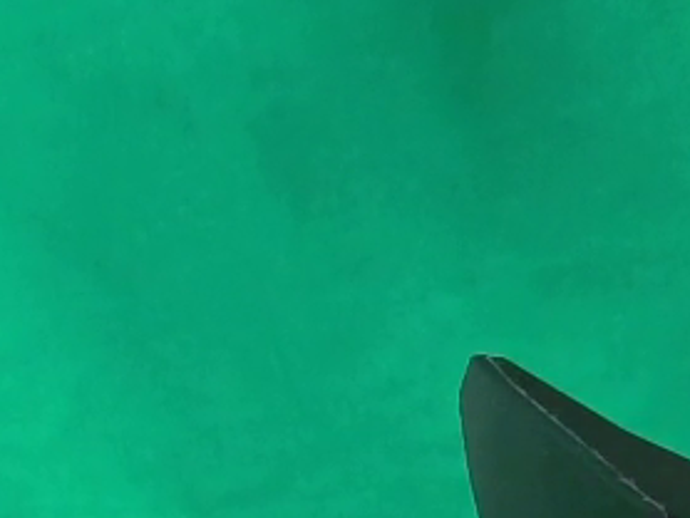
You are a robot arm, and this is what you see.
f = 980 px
Find out if point (361, 142) is farther than 15 cm from the camera
Answer: Yes
Depth ordering question: point (554, 6) in front of point (448, 506) relative to the camera?
Answer: Yes
Length of the straight line joining point (601, 157) and point (361, 142)?
Answer: 6 cm
Quick one: depth of point (395, 23)?
Answer: 23 cm
